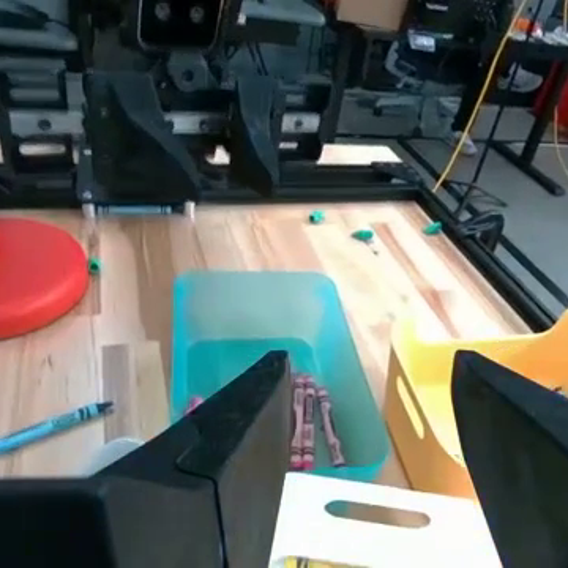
Operator: to reach the teal bin at (x=250, y=314) do the jaws go right?
(A) Yes (B) No
Robot: B
Operator: to reach the blue crayon at (x=26, y=436) do the jaws go right?
(A) Yes (B) No
Robot: B
Operator: Along the approach vector, what's the offset from the TCP to the teal bin at (x=250, y=314)?
(A) 23.4 inches (B) 92.9 inches (C) 46.6 inches (D) 11.7 inches
Robot: D
Operator: Along the approach direction, how far must the gripper still advance to reach the blue crayon at (x=26, y=436)?
(A) 1.6 inches (B) 0.7 inches (C) 3.3 inches (D) 7.1 inches
Robot: D
